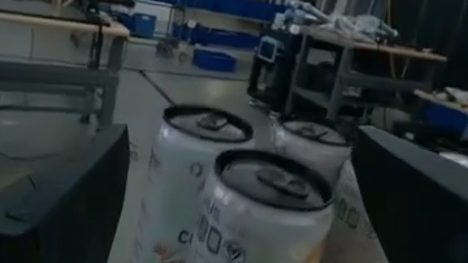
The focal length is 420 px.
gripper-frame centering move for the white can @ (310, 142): right: 4.6 cm, then down: 6.6 cm
